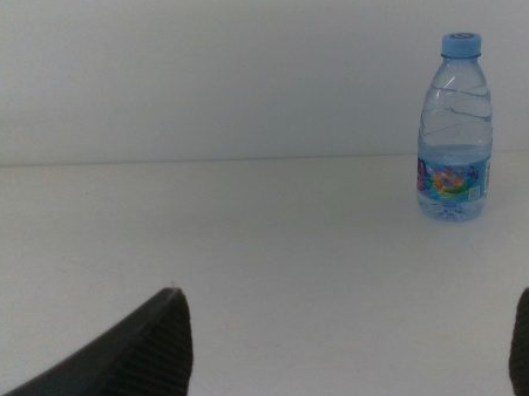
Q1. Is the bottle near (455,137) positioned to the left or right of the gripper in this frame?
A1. right

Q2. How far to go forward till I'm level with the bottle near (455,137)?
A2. about 0.343 m

